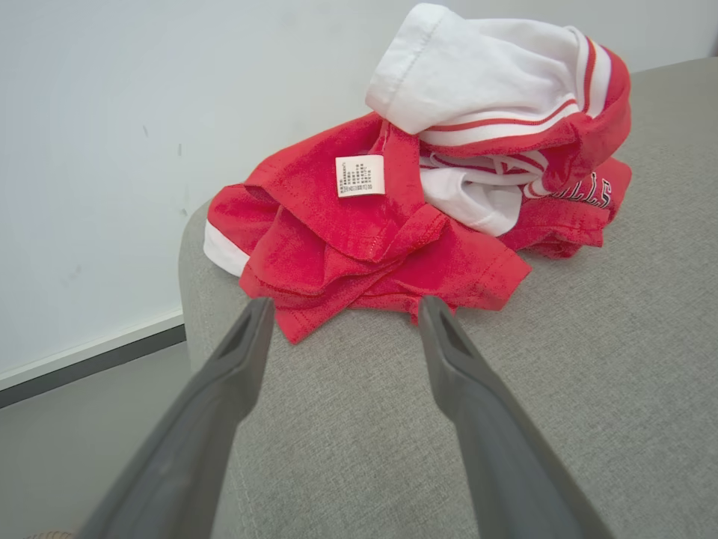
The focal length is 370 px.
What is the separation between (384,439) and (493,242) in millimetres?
124

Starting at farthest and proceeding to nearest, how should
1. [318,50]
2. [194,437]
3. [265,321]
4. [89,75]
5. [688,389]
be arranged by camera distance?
[318,50]
[89,75]
[688,389]
[265,321]
[194,437]

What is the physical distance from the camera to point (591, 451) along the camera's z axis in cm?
15.6

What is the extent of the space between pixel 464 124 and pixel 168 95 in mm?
442

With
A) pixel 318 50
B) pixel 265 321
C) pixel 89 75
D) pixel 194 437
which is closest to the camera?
pixel 194 437

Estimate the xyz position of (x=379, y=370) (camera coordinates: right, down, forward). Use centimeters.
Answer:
(1.2, 5.7, 20.5)

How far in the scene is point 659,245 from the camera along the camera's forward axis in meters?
0.233

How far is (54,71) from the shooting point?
1.432 ft

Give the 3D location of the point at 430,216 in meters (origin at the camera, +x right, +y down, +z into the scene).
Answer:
(0.041, -0.030, 0.213)

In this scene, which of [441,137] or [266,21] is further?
[266,21]

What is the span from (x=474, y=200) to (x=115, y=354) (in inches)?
27.26

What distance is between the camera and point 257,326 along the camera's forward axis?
0.096 m

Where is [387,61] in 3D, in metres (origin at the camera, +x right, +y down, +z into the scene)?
(0.016, -0.118, 0.217)

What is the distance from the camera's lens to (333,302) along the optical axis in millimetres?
226

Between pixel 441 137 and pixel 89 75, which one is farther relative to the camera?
pixel 89 75

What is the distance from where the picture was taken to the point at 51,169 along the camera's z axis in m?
0.484

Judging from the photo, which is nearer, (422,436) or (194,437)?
(194,437)

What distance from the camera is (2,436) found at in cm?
57.7

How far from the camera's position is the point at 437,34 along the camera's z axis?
20.4 cm

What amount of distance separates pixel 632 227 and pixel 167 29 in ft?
1.765

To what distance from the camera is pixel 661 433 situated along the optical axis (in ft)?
0.511

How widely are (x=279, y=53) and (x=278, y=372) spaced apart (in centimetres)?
46.6

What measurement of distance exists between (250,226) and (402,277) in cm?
12.9
